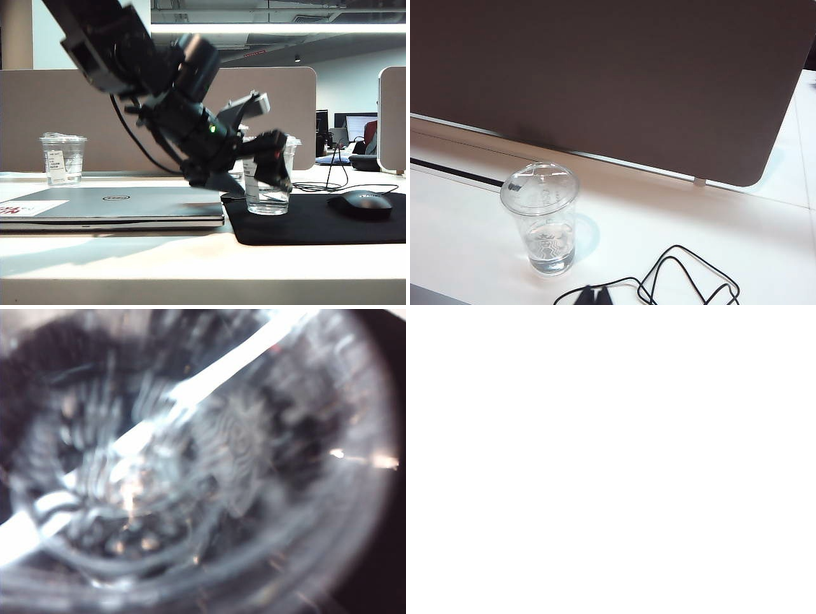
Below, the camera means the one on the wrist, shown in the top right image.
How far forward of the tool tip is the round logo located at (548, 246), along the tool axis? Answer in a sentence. I'd say 25.1cm.
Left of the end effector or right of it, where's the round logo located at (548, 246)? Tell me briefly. Easy: left.
